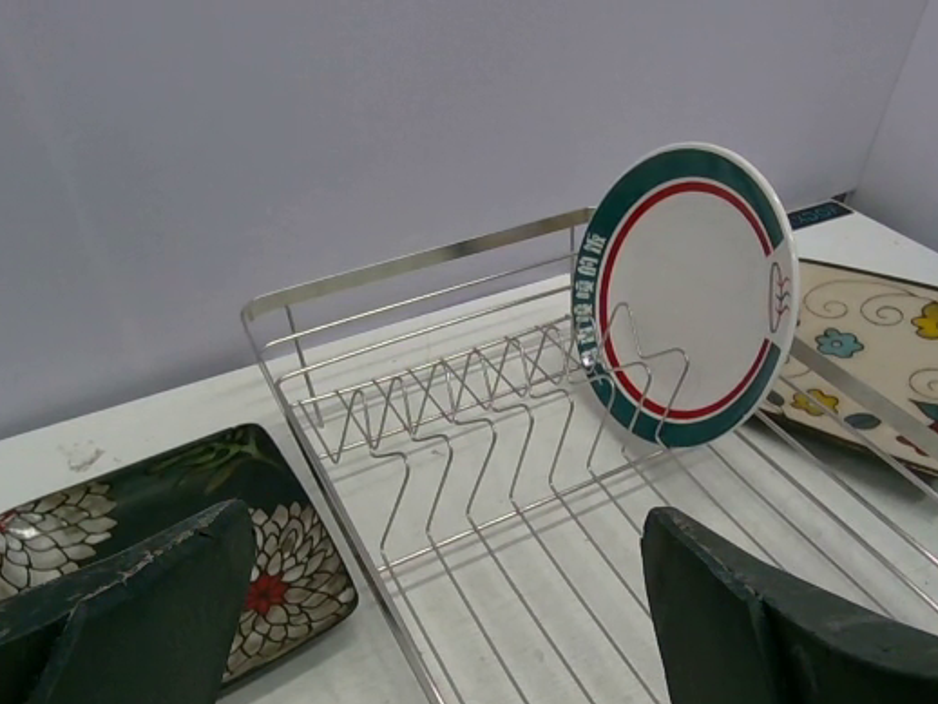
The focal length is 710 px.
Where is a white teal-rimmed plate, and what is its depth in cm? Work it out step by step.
Position in the image: (687, 281)
Opposite edges: (685, 145), (685, 446)
Size in the image = 446 - 145 = 301 px
Physical size ~ 19.4 cm
Distance = focal length * physical size / size in the image = 710 * 19.4 / 301 = 45.8 cm
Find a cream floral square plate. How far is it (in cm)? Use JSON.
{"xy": [920, 342], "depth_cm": 57.1}
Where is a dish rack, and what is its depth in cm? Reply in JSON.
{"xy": [489, 496], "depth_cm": 50.5}
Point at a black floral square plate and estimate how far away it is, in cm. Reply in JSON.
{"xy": [38, 542], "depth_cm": 45.6}
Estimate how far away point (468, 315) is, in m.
0.664
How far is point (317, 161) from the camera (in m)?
0.536
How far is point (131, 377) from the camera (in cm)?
57.8
